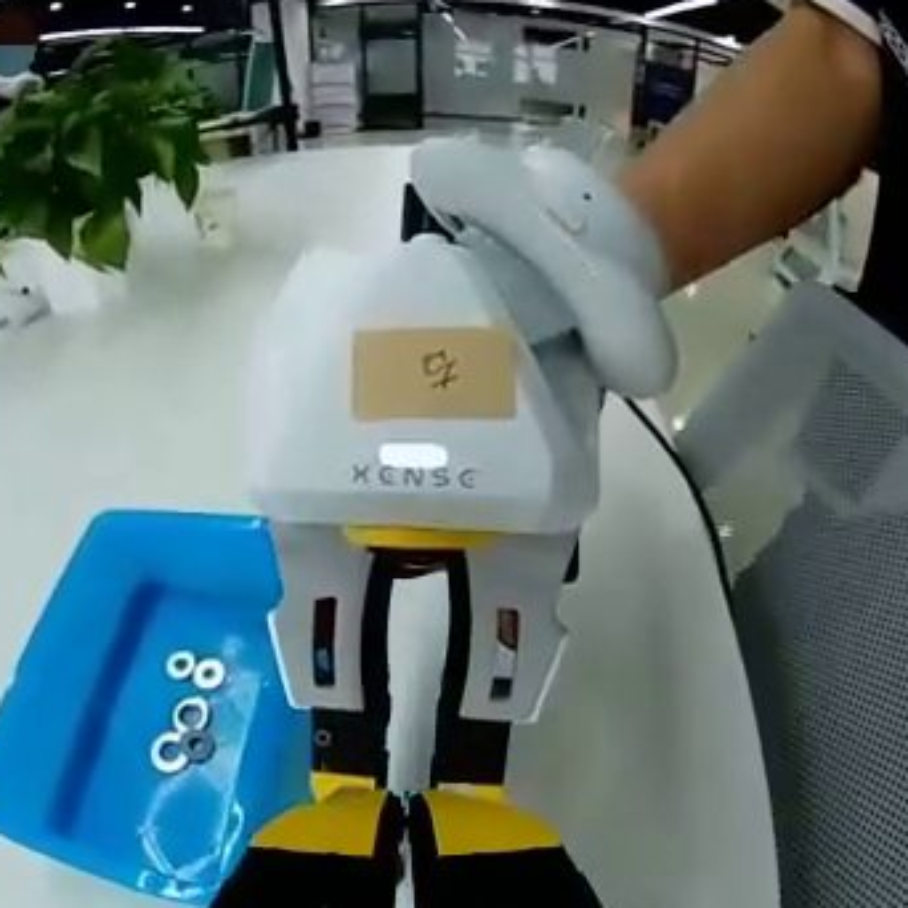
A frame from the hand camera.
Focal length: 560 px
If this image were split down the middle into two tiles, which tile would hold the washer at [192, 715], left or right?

left

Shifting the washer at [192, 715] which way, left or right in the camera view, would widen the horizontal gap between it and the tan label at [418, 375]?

left

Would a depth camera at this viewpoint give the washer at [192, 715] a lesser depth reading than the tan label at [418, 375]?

no

